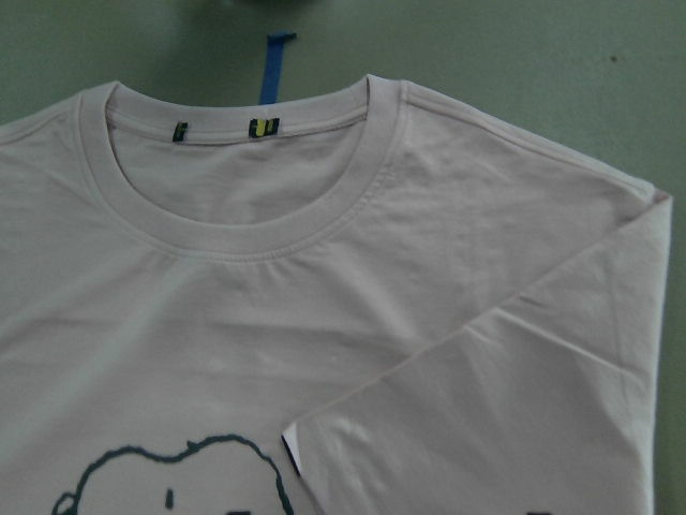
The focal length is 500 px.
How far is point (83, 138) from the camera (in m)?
0.294
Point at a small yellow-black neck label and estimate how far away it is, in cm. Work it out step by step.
Pixel: (261, 128)
Endpoints: (248, 128), (277, 127)
Apparent size = sqrt((277 - 248)**2 + (128 - 127)**2) = 29 px
True size ~ 1.6 cm
Distance from the camera = focal length * true size / apparent size = 500 * 1.6 / 29 = 27.6 cm
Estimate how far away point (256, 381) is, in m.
0.240
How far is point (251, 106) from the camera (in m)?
0.284
